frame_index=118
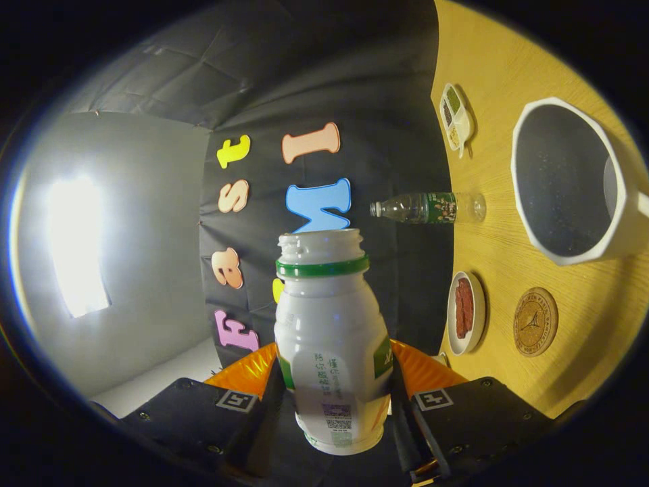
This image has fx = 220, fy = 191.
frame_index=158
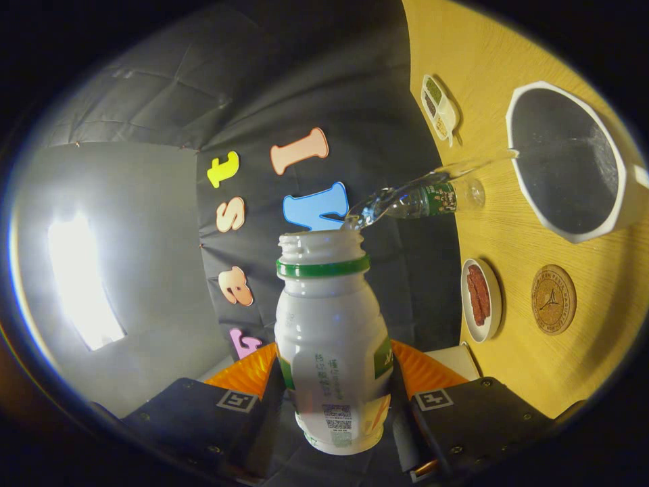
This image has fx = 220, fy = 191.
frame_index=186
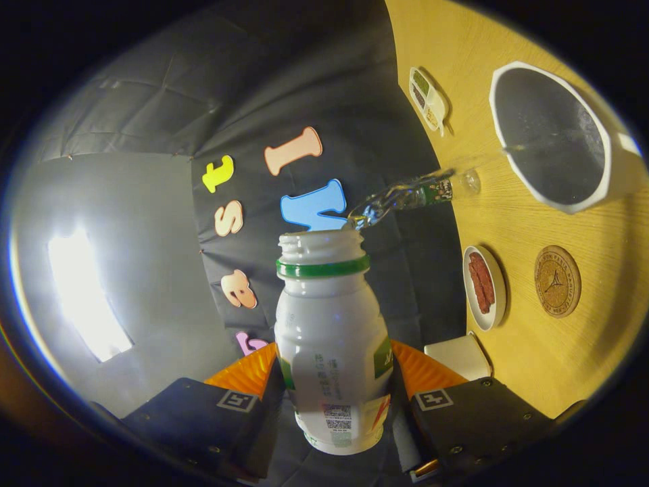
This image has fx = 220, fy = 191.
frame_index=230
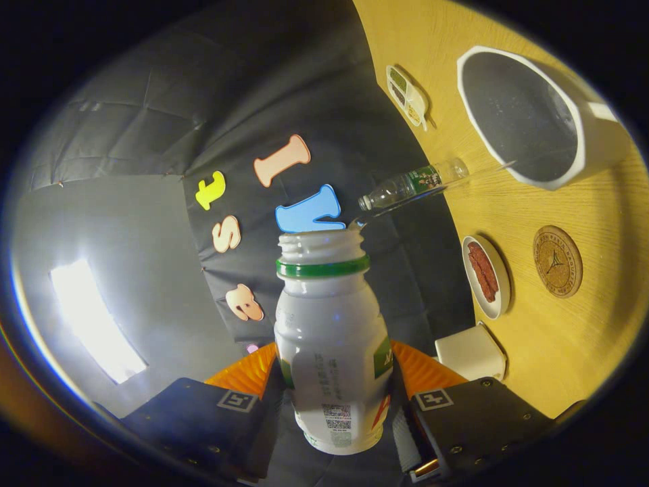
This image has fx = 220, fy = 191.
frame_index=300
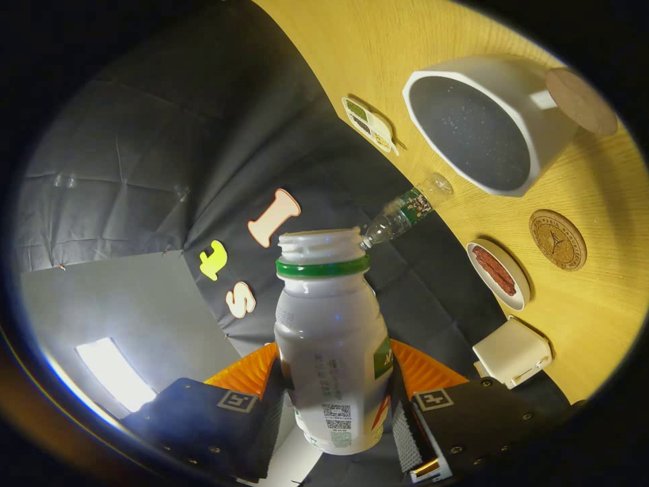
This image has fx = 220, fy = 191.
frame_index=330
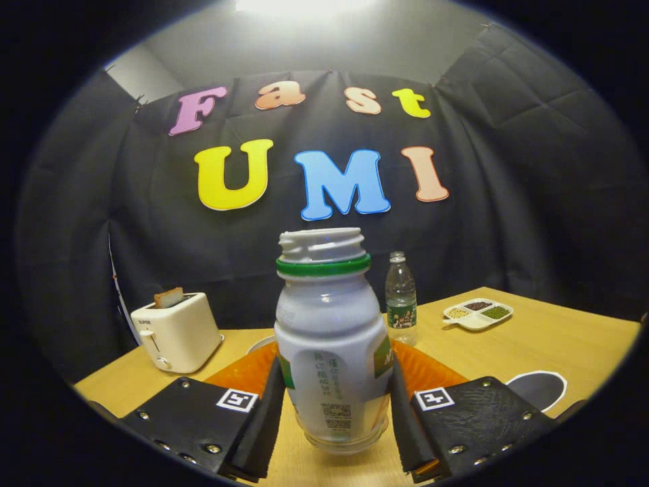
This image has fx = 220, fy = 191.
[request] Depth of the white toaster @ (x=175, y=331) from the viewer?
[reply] About 0.296 m
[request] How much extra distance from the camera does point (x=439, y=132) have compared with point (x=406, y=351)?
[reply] About 0.749 m
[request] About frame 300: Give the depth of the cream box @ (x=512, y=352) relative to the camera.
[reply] About 0.271 m
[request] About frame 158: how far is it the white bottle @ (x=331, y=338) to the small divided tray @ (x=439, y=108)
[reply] About 0.482 m
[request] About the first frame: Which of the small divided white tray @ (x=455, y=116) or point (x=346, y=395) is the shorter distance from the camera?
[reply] Point (x=346, y=395)
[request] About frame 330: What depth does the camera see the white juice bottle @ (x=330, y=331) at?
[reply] About 0.081 m
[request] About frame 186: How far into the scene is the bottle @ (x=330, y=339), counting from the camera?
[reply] About 0.080 m
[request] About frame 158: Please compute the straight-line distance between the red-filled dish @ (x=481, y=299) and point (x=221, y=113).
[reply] About 1.416 m
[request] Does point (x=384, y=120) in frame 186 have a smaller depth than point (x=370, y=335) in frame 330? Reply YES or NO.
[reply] NO
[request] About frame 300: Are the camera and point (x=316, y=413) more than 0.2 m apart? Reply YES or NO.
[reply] NO
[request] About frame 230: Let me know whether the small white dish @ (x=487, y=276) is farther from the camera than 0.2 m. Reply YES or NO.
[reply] YES
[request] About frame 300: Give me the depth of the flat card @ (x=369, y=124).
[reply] About 0.394 m
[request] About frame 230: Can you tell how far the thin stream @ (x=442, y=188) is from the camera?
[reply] About 0.314 m
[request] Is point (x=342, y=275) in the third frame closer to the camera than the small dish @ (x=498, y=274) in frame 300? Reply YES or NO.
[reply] YES
